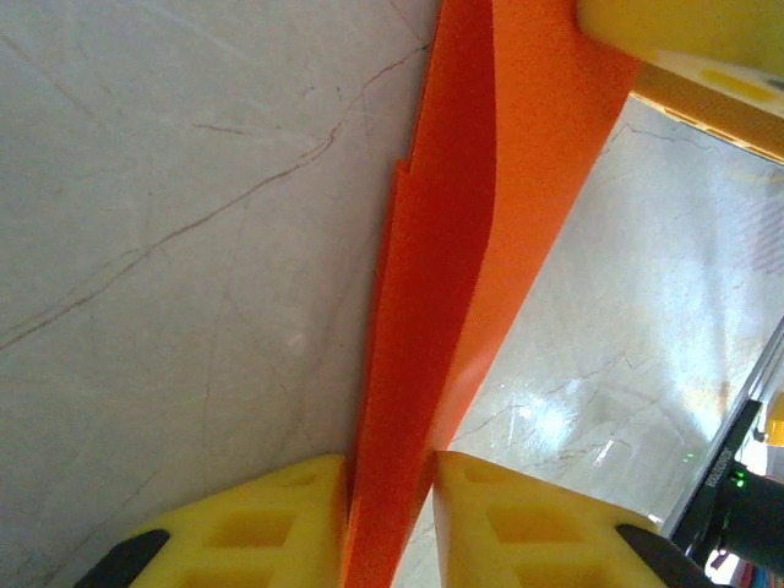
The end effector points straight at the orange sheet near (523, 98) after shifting 1.0 inches right and 2.6 inches up.
